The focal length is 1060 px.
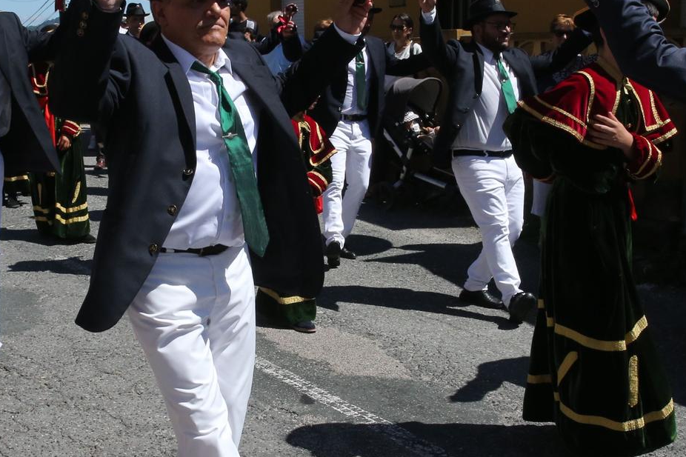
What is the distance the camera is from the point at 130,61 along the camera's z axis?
3.10 meters

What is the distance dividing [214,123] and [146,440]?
1.87 metres

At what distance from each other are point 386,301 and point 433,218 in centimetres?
351

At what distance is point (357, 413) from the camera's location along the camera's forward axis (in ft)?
16.6

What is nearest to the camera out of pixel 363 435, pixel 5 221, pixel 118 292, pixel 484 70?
pixel 118 292

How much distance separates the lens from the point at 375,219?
10.8m

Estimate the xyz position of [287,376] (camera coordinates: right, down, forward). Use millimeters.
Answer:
(-300, 786, 5634)

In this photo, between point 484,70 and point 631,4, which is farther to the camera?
point 484,70

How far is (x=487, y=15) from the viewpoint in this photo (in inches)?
276

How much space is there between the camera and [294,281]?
346cm

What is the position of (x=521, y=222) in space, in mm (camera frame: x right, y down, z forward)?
(1177, -39, 7219)

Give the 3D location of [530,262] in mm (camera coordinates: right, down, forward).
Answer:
(1494, 275, 8734)

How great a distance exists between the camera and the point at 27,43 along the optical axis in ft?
18.2

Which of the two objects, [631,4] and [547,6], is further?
[547,6]

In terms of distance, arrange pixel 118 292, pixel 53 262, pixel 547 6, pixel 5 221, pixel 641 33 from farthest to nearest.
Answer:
1. pixel 547 6
2. pixel 5 221
3. pixel 53 262
4. pixel 118 292
5. pixel 641 33

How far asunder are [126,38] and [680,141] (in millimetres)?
7105

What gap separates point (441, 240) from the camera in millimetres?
9647

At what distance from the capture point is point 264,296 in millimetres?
6725

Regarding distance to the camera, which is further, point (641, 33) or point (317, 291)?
point (317, 291)

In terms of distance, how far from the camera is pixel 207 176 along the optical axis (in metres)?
3.22

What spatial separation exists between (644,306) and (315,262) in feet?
14.9

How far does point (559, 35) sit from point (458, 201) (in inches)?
81.2

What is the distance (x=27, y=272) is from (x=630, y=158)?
512 cm
